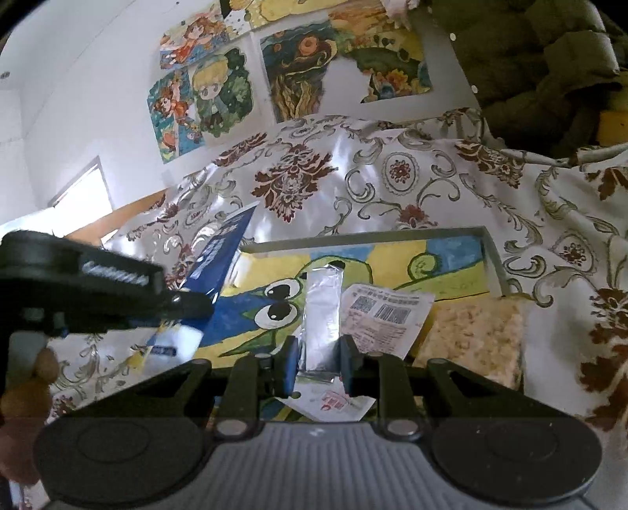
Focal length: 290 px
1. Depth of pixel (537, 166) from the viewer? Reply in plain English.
That's 35.4 centimeters.
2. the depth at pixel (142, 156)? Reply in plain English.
I'd estimate 111.7 centimeters.
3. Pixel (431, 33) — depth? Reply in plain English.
Its depth is about 65.3 centimeters.
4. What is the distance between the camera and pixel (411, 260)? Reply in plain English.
That's 33.7 centimeters.
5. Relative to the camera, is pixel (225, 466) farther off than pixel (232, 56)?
no
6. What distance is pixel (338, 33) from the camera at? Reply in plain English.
That's 72.9 centimeters.
